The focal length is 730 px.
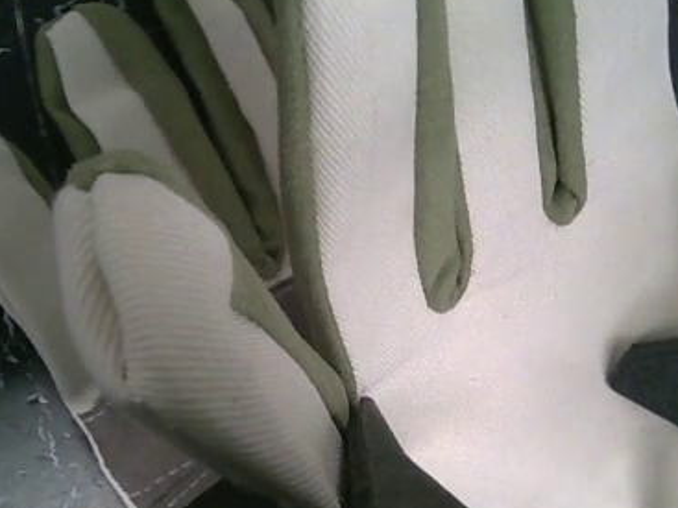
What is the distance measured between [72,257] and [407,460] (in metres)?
0.06

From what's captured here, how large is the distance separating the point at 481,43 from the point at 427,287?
0.04 m

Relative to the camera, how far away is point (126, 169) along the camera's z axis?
0.08 m

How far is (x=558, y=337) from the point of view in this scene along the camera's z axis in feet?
0.55

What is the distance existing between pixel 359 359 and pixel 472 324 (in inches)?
1.22

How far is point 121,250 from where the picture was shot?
2.98 inches

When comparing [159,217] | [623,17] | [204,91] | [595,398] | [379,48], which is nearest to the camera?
[159,217]

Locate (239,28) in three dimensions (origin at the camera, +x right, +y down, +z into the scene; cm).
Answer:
(-2.7, -6.1, 20.3)

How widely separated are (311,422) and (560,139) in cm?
8.4

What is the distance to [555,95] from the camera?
0.15 metres

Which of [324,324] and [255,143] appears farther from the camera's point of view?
[255,143]

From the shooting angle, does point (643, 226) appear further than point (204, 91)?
No

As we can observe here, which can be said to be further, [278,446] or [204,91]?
[204,91]

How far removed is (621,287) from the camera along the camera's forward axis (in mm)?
171

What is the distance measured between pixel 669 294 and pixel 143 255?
13.9cm

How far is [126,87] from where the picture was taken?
0.19m

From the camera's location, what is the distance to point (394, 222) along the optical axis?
0.13m

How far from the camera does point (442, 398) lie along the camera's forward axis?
153 mm

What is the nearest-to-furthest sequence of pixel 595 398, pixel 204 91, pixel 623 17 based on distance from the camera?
pixel 623 17 → pixel 595 398 → pixel 204 91

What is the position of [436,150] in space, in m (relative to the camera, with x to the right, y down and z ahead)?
(0.017, -0.018, 0.129)

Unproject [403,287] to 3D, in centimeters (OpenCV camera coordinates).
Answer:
(1.2, 0.6, 13.5)

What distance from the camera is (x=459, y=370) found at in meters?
0.15

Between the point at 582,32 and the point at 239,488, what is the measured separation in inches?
4.43
